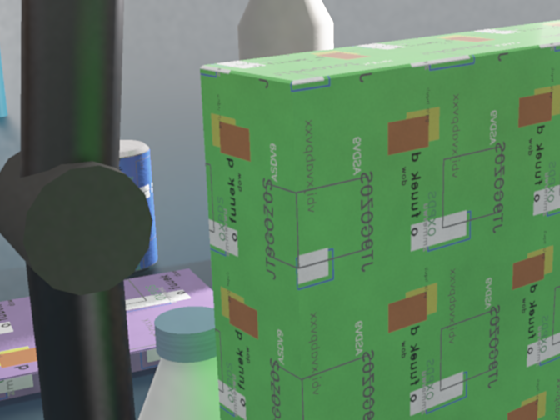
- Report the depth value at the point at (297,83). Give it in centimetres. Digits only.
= 27.3
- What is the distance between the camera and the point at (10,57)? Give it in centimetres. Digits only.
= 269.7
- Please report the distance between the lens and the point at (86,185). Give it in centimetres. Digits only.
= 45.2
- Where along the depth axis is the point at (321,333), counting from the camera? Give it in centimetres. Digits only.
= 29.9
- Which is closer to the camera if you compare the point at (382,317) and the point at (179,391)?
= point at (382,317)
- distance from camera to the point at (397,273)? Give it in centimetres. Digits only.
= 31.4
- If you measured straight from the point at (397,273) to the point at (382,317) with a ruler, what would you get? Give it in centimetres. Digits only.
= 1.5
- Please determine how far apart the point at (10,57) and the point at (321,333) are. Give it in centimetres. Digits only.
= 256.7
